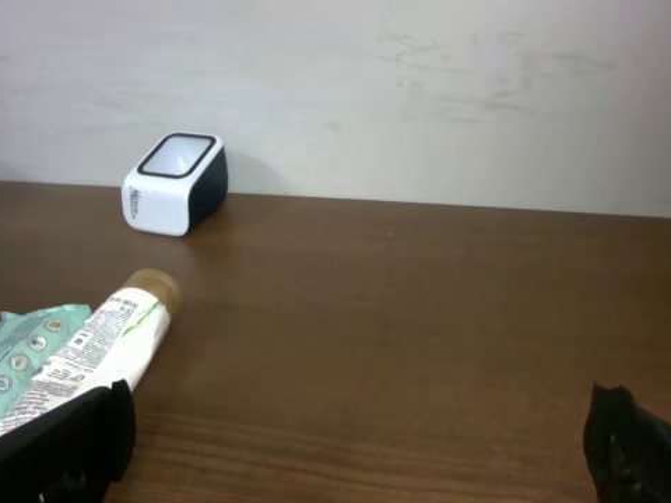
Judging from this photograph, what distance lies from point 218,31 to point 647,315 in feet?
1.820

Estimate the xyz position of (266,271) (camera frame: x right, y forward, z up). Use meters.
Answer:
(-0.070, 0.466, -0.021)

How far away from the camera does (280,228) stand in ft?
1.814

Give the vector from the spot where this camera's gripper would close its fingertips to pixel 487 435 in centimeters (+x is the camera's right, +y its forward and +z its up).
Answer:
(9.7, 19.7, -8.5)

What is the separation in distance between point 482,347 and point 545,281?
0.437 ft

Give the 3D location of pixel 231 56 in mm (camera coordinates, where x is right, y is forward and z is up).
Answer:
(-128, 561, 241)

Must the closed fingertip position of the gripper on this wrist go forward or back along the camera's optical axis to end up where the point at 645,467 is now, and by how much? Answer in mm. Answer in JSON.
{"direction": "back", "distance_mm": 22}

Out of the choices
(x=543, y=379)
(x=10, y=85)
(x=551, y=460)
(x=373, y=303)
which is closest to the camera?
(x=551, y=460)

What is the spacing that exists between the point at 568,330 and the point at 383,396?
182 mm

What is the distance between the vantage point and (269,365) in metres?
0.348

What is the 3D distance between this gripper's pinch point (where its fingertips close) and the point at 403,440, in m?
0.217

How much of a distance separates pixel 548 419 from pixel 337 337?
0.167m

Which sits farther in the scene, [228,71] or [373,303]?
[228,71]

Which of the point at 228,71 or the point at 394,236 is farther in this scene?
the point at 228,71

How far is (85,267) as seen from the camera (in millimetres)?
475

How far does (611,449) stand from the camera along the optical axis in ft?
0.268

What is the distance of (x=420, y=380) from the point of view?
1.095ft

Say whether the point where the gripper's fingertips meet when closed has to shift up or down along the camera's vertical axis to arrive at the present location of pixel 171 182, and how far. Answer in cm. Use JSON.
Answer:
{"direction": "up", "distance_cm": 11.2}

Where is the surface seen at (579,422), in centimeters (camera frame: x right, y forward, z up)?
(16.4, 30.0, -11.5)

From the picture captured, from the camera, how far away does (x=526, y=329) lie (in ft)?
1.267

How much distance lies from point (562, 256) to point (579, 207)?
0.137 m

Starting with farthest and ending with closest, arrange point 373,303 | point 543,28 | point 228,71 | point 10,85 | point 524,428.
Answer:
point 10,85 → point 228,71 → point 543,28 → point 373,303 → point 524,428

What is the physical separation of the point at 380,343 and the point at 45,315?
0.251 metres

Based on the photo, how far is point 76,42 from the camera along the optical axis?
57.9cm

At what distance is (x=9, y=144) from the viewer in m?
0.665

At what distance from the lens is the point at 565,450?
28.1 centimetres

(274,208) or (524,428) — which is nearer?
(524,428)
